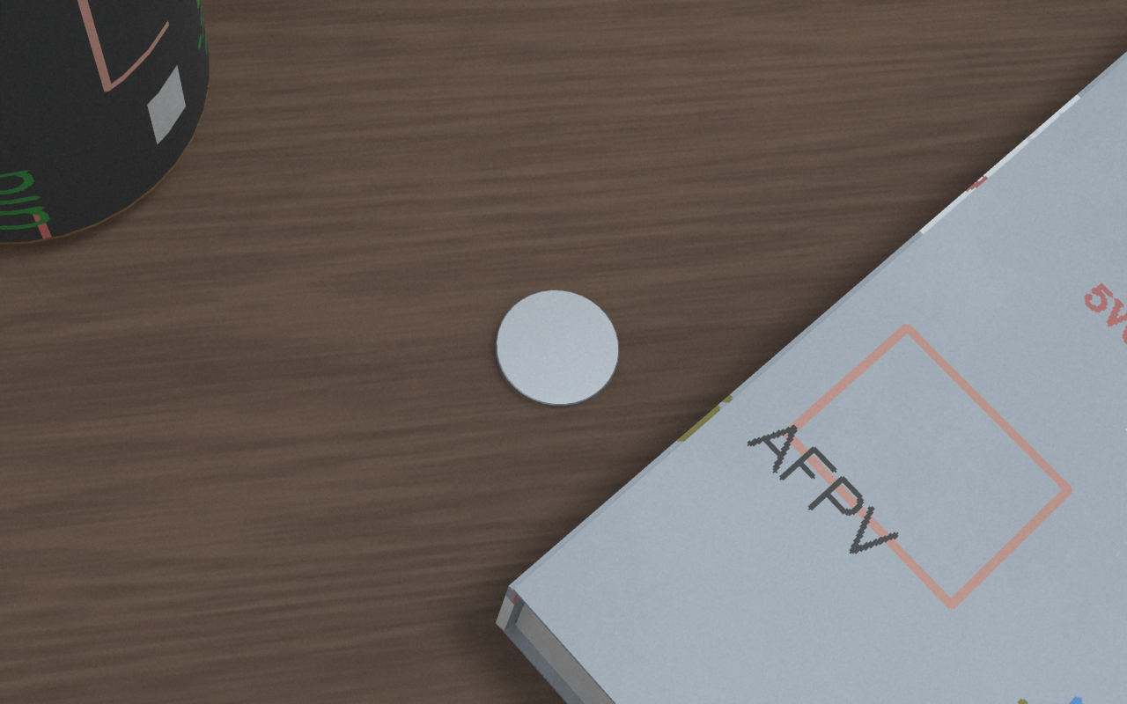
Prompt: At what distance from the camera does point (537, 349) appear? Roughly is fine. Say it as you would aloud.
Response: Two hundred eighty-six millimetres.

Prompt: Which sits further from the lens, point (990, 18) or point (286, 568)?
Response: Point (990, 18).

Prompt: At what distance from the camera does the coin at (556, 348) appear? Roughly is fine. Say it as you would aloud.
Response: Two hundred eighty-six millimetres.

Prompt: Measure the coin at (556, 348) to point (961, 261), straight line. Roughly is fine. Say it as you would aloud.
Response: Seventy millimetres.

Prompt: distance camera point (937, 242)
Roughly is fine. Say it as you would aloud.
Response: Two hundred seventy-two millimetres.

